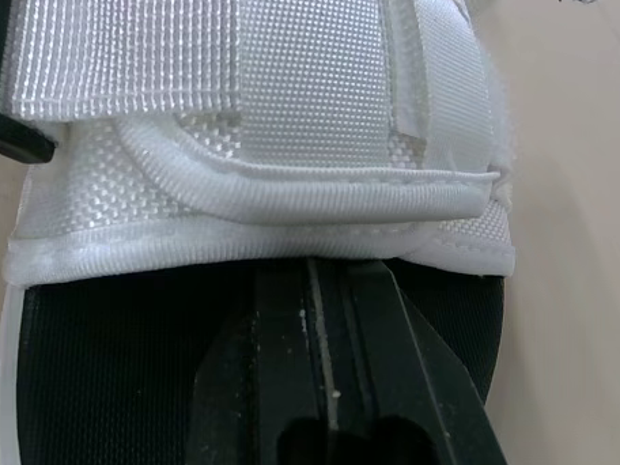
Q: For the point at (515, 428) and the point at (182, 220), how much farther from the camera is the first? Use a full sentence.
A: The depth of the point at (515, 428) exceeds that of the point at (182, 220) by 0.073 m.
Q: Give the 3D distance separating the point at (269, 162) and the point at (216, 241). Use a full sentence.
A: The real-world distance between the point at (269, 162) and the point at (216, 241) is approximately 0.012 m.
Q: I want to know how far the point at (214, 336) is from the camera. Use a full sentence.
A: The camera sees the point at (214, 336) at a depth of 0.080 m.
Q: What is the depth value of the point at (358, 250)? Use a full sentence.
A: The distance from the camera to the point at (358, 250) is 0.075 m.
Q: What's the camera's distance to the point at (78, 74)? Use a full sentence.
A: The scene depth at the point at (78, 74) is 0.061 m.
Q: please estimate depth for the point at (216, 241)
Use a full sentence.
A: From the lens, the point at (216, 241) is about 0.067 m away.
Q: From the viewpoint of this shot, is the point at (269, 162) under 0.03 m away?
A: no
